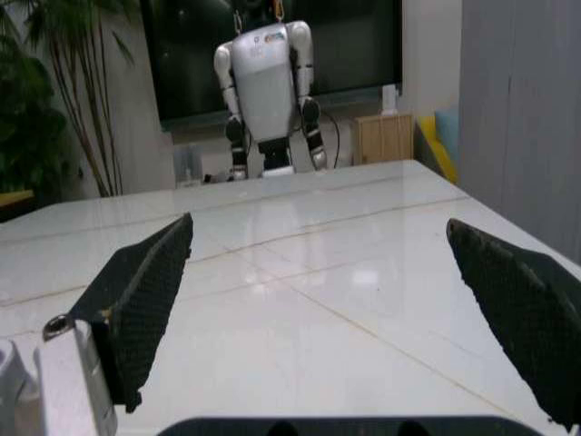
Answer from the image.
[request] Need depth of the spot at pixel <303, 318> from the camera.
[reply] 30.5 centimeters.
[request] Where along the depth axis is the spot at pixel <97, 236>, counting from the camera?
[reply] 64.0 centimeters.
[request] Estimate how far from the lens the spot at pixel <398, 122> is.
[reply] 204.9 centimeters.
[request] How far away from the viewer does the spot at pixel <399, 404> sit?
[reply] 20.9 centimeters.
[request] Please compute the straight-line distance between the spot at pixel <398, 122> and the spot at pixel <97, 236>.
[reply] 192.2 centimeters.
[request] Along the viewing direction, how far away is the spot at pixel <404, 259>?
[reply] 38.2 centimeters.
